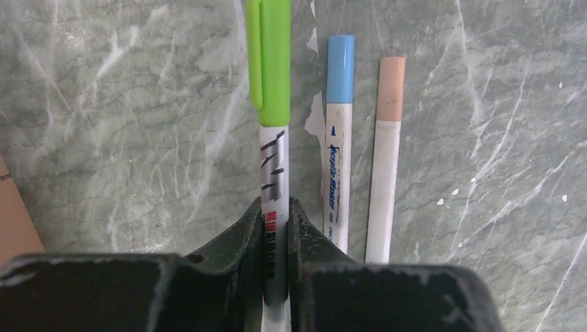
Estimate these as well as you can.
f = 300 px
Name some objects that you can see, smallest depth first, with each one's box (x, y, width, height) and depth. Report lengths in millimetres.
blue capped marker: [323, 35, 31, 218]; 136 mm
peach capped marker: [365, 57, 41, 207]; 143 mm

